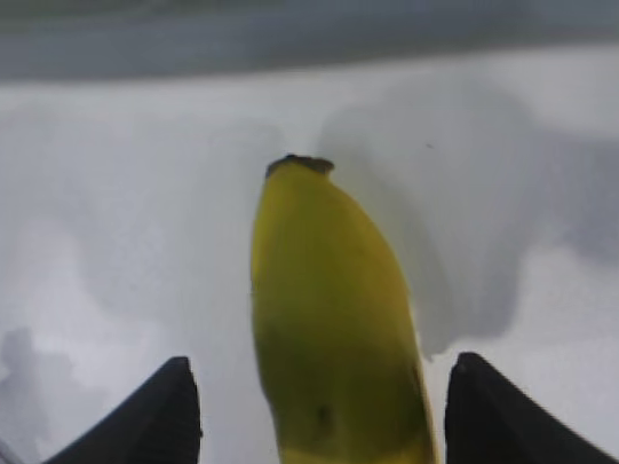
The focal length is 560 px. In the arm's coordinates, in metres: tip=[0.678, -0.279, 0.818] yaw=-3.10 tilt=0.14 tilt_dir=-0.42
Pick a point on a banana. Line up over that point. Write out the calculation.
Banana: pixel (339, 390)
Spot straight below the gripper: (318, 371)
Offset right in the picture: about 0.005 m
Offset up in the picture: about 0.005 m (measured parallel to the ground, though from here the point appears below the landing spot)
Picture right, in the arm's axes = (cos(yaw), sin(yaw)) = (cos(-3.10), sin(-3.10)) = (-0.999, -0.042)
Picture up, in the arm's axes = (-sin(yaw), cos(yaw)) = (0.042, -0.999)
Move = offset right * picture right + offset up * picture up = 0.005 * (-0.999, -0.042) + 0.005 * (0.042, -0.999) = (-0.005, -0.005) m
Goal = tip + move = (0.678, -0.279) + (-0.005, -0.005) = (0.673, -0.284) m
Length of the move = sqrt((-0.005)^2 + (-0.005)^2) = 0.007 m
Lined up to begin with (within 0.02 m)? 0.007 < 0.02, so yes
